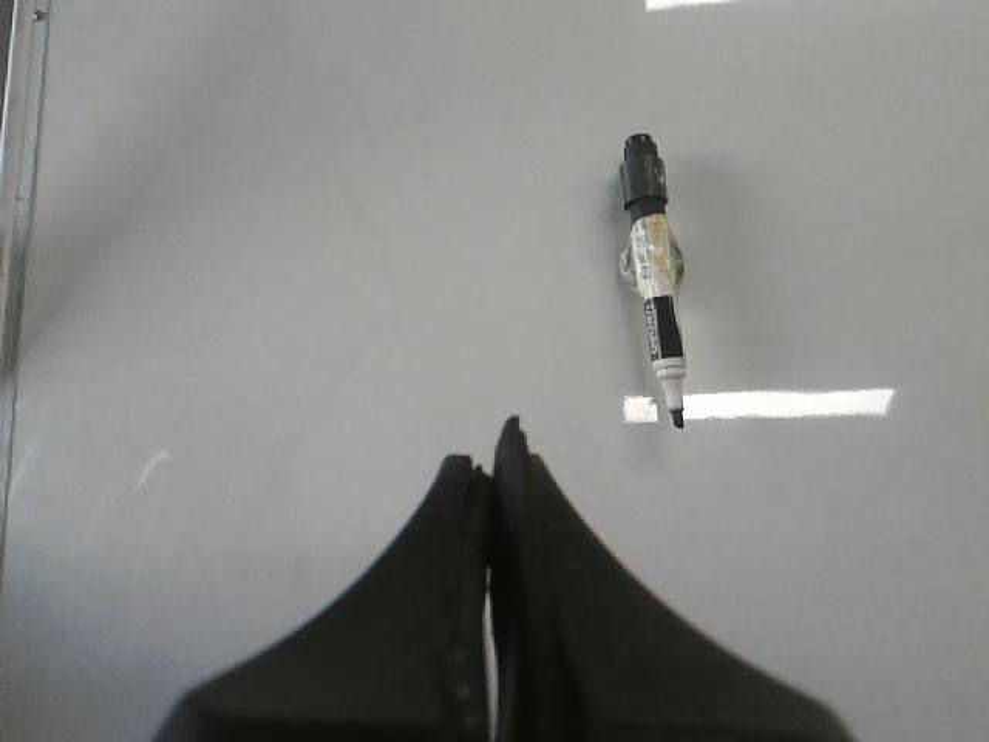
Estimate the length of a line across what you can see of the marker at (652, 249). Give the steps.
Real size ~ 12.3 cm
Edge pixels: (631, 137), (682, 399)
Size in pixels = sqrt((682 - 631)**2 + (399 - 137)**2) = 267 px
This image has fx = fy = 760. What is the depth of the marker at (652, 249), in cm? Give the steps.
Distance = focal length * real size / size in pixels = 760 * 12.3 / 267 = 35.0 cm
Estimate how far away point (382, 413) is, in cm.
36.3
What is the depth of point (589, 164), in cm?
37.7
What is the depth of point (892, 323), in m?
0.345
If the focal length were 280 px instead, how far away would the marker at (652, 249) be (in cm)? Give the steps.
Distance = focal length * real size / size in pixels = 280 * 12.3 / 267 = 12.9 cm
